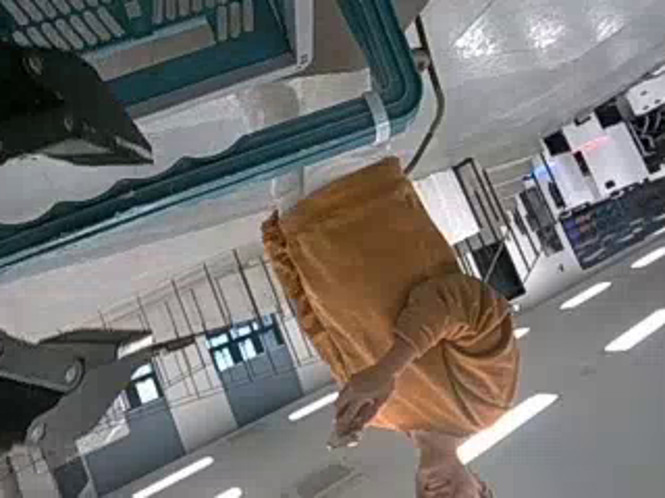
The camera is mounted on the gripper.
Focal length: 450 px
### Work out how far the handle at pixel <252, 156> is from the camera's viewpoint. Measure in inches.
Seen from the camera, the handle at pixel <252, 156> lies at a depth of 5.6 in.

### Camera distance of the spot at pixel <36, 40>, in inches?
Relative to the camera, the spot at pixel <36, 40> sits at a depth of 11.6 in.

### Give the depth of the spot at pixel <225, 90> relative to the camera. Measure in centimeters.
The spot at pixel <225, 90> lies at roughly 30.5 cm from the camera.

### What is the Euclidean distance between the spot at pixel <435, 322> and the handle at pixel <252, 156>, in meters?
The distance from the spot at pixel <435, 322> to the handle at pixel <252, 156> is 0.918 m.

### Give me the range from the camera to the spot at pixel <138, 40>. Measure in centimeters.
Relative to the camera, the spot at pixel <138, 40> sits at a depth of 30.5 cm.

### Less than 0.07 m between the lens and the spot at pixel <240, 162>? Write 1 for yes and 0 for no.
0

